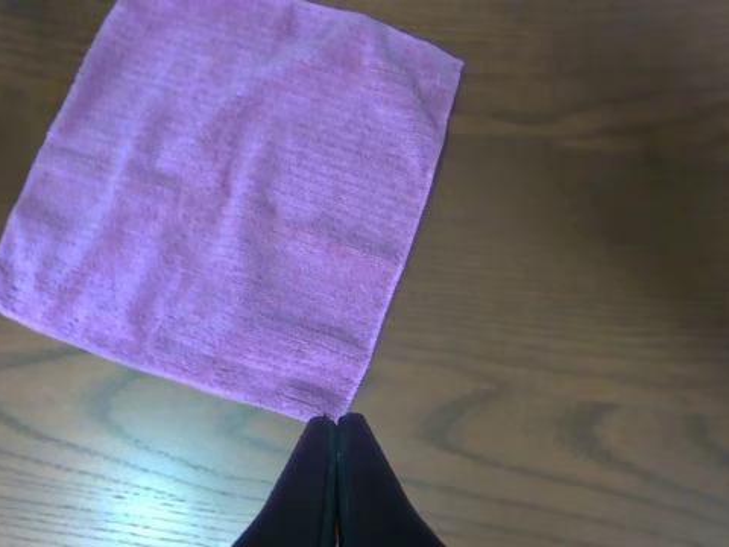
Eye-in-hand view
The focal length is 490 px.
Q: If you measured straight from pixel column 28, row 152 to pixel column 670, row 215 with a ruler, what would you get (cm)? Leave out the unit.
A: 47.8
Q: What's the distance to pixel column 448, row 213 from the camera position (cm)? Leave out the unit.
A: 35.9
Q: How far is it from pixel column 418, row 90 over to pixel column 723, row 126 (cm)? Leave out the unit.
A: 22.2
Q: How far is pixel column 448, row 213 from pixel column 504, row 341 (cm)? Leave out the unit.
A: 9.7
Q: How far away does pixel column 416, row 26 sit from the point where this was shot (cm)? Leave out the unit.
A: 38.0
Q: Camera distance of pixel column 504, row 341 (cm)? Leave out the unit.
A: 34.6
